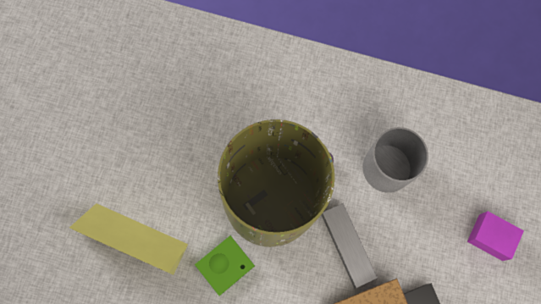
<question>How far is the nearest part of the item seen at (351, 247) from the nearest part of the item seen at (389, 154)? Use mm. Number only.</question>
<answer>50</answer>
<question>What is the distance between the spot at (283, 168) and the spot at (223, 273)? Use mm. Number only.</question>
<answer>166</answer>
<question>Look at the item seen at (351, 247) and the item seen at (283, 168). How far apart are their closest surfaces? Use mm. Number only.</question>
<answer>8</answer>
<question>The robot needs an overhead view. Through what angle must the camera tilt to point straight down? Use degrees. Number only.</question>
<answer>14</answer>
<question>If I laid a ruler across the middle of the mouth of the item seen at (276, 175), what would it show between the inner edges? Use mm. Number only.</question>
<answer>130</answer>
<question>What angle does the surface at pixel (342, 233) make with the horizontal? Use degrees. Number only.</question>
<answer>0</answer>
